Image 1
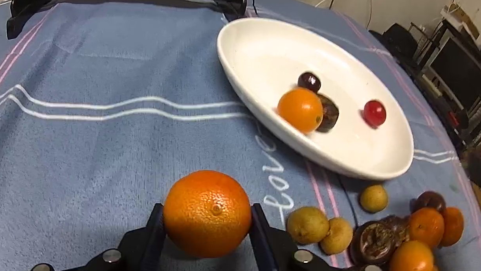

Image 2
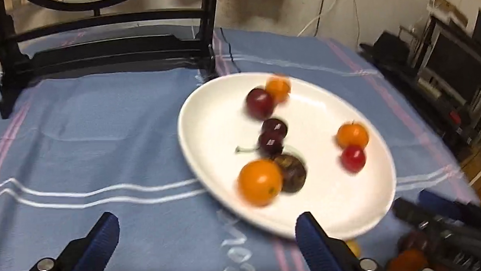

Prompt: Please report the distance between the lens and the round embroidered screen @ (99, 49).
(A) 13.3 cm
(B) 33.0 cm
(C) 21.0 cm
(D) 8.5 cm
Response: (B) 33.0 cm

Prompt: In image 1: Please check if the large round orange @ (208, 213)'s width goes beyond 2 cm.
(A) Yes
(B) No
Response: (A) Yes

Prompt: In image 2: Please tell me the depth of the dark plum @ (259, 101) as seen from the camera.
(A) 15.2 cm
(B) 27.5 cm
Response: (B) 27.5 cm

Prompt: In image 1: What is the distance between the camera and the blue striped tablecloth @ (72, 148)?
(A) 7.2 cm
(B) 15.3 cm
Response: (B) 15.3 cm

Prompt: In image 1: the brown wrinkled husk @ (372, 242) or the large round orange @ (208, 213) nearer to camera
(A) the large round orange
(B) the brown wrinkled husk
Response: (A) the large round orange

